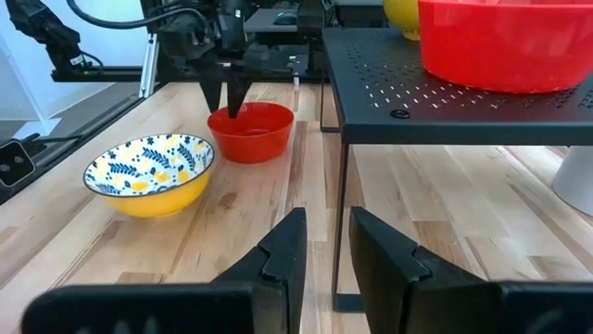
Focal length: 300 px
**Question:** Pulling the yellow bowl at pixel (400, 14) to centre it in the picture: is the trailing edge its right or left side?
(a) right
(b) left
**Answer:** a

**Question:** Would the yellow bowl at pixel (400, 14) have to move rightward in the picture to reach its centre?
(a) no
(b) yes
**Answer:** a

